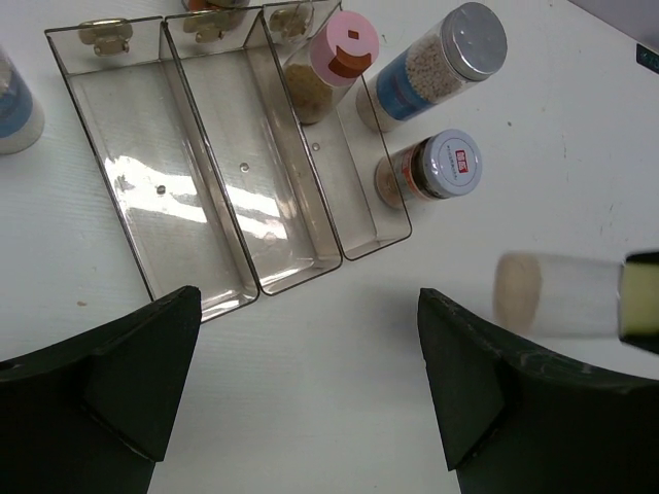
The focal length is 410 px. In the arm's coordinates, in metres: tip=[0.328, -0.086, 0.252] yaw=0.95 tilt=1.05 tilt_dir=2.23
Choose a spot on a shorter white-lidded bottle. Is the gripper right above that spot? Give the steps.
Shorter white-lidded bottle: at (438, 169)
Where the gripper would land: (202, 293)
Gap right in the image ≈ 0.181 m
Gap up in the image ≈ 0.108 m
Image right, in the arm's axes = (cos(yaw), sin(yaw)) = (cos(0.95), sin(0.95)) = (0.582, 0.813)
Image up, in the arm's axes = (-sin(yaw), cos(yaw)) = (-0.813, 0.582)
Move = gap right × image right + gap up × image up = 0.181 × (0.582, 0.813) + 0.108 × (-0.813, 0.582) = (0.018, 0.210) m
Goal = tip + move = (0.328, -0.086) + (0.018, 0.210) = (0.346, 0.124) m
Length of the move = √(0.018² + 0.210²) = 0.211 m
Lined up (within 0.02 m)? 0.211 ≥ 0.02, so no
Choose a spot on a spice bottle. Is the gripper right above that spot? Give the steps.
Spice bottle: at (463, 50)
Where the gripper would land: (202, 293)
Gap right in the image ≈ 0.158 m
Gap up in the image ≈ 0.181 m
Image right, in the arm's axes = (cos(yaw), sin(yaw)) = (cos(0.95), sin(0.95)) = (0.582, 0.813)
Image up, in the arm's axes = (-sin(yaw), cos(yaw)) = (-0.813, 0.582)
Move = gap right × image right + gap up × image up = 0.158 × (0.582, 0.813) + 0.181 × (-0.813, 0.582) = (-0.055, 0.234) m
Goal = tip + move = (0.328, -0.086) + (-0.055, 0.234) = (0.273, 0.148) m
Length of the move = √((-0.055)² + 0.234²) = 0.240 m
Lined up (within 0.02 m)? 0.240 ≥ 0.02, so no
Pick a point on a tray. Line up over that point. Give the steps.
Tray: at (149, 146)
Where the gripper would land: (202, 293)
Gap right in the image ≈ -0.049 m
Gap up in the image ≈ 0.126 m
Image right, in the arm's axes = (cos(yaw), sin(yaw)) = (cos(0.95), sin(0.95)) = (0.582, 0.813)
Image up, in the arm's axes = (-sin(yaw), cos(yaw)) = (-0.813, 0.582)
Move = gap right × image right + gap up × image up = -0.049 × (0.582, 0.813) + 0.126 × (-0.813, 0.582) = (-0.131, 0.033) m
Goal = tip + move = (0.328, -0.086) + (-0.131, 0.033) = (0.197, -0.053) m
Length of the move = √((-0.131)² + 0.033²) = 0.135 m
Lined up before moving (within 0.02 m)? 0.135 ≥ 0.02, so no
